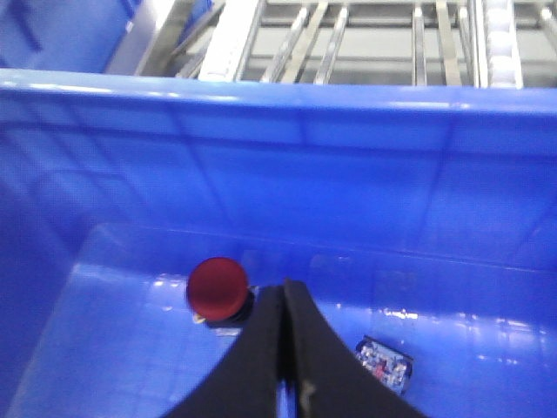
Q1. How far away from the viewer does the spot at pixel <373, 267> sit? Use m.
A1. The spot at pixel <373, 267> sits about 0.306 metres away.

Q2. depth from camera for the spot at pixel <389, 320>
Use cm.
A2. Maybe 28.8 centimetres.

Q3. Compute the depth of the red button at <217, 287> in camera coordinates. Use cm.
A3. 24.2 centimetres from the camera.

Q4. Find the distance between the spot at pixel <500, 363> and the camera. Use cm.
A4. I'd say 26.6 centimetres.

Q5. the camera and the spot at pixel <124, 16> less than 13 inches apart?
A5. No.

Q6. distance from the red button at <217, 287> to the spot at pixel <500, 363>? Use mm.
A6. About 181 millimetres apart.

